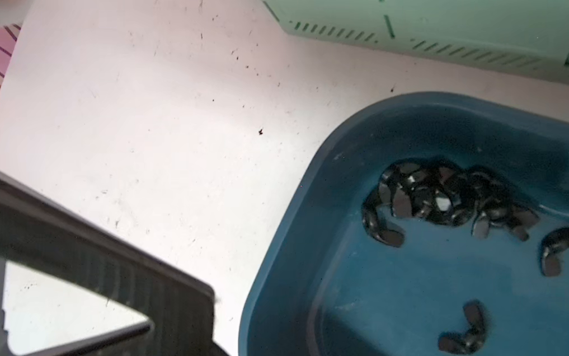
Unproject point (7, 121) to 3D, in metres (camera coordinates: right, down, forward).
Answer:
(-0.355, -0.067, 0.430)

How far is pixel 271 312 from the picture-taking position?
7.97 inches

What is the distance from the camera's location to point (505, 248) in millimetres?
208

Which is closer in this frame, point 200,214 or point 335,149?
point 335,149

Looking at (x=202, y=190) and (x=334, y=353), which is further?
(x=202, y=190)

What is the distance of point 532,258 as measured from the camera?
20.3 centimetres

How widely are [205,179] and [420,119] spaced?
0.164 metres

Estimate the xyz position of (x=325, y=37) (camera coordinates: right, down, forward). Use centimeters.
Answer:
(2.5, -9.0, 26.8)

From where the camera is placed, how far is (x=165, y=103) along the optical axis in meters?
0.323

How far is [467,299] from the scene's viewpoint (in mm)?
210

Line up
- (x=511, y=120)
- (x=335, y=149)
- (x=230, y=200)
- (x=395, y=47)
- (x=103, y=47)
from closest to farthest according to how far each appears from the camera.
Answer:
(x=511, y=120) → (x=335, y=149) → (x=395, y=47) → (x=230, y=200) → (x=103, y=47)

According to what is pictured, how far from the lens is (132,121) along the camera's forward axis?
0.337 metres

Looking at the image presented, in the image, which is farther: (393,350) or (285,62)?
(285,62)

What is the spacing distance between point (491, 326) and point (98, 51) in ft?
1.302

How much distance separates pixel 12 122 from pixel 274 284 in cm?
42.5

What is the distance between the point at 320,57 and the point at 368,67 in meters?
0.035

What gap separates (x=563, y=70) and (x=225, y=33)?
0.219 m

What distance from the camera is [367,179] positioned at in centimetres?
23.1

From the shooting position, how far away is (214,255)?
0.276 metres

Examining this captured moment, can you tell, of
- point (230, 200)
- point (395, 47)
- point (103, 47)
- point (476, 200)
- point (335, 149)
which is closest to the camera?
point (335, 149)

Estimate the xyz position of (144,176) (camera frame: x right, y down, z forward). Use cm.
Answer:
(-12.7, -0.2, 31.9)

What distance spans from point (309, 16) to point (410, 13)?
0.218ft

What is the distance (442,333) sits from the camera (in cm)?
21.1
